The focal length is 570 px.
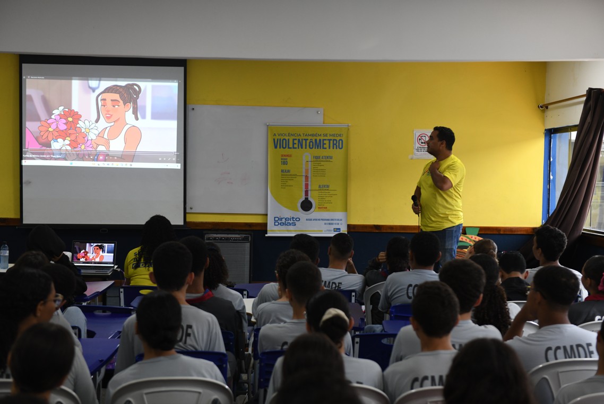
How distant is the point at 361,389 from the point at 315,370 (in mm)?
814

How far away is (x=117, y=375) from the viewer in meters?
1.90

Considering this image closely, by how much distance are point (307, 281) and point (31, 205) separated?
4787mm

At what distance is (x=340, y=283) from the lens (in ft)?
11.8

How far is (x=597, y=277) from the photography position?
2.98m

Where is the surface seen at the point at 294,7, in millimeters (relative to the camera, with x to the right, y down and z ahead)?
(-64, -1736, 5086)

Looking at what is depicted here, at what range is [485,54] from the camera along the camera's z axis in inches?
202

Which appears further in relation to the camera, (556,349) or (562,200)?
(562,200)

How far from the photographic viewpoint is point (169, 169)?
6.30m

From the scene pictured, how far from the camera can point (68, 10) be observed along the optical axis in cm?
512

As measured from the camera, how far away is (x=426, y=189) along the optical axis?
15.2 feet

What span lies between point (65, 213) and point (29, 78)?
1.50 m

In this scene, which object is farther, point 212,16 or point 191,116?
point 191,116

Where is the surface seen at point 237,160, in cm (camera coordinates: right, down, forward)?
(-73, -47, 644)

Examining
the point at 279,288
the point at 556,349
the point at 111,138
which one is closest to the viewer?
the point at 556,349

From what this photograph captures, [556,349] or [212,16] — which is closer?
[556,349]

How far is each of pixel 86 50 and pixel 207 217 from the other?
220cm

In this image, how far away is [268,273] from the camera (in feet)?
21.5

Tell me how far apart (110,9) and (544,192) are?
5.04 meters

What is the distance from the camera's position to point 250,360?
3.12 meters

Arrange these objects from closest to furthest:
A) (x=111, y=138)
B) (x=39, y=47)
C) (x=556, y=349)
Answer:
(x=556, y=349)
(x=39, y=47)
(x=111, y=138)

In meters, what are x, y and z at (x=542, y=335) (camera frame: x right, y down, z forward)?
(0.93, 0.52, 2.21)

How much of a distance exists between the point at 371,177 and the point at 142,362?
4.86m
